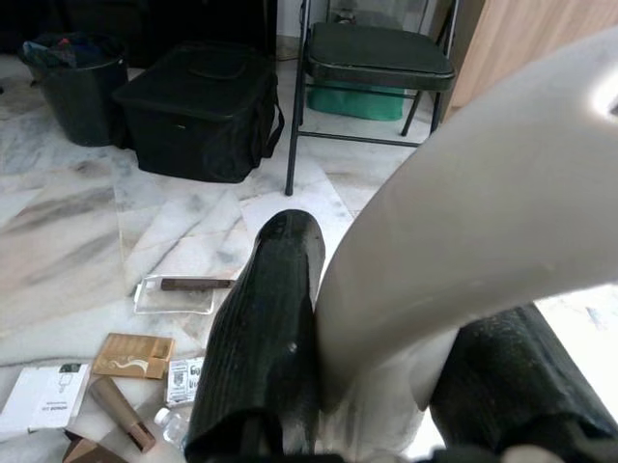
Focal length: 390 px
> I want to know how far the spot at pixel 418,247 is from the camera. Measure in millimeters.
about 61 millimeters
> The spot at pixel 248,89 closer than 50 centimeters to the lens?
nope
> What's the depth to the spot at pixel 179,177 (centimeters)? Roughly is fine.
about 110 centimeters
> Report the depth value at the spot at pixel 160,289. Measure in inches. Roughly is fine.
about 33 inches
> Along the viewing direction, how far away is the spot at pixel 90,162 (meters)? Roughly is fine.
about 1.12 meters
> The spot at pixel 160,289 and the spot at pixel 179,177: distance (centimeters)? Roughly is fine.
about 38 centimeters
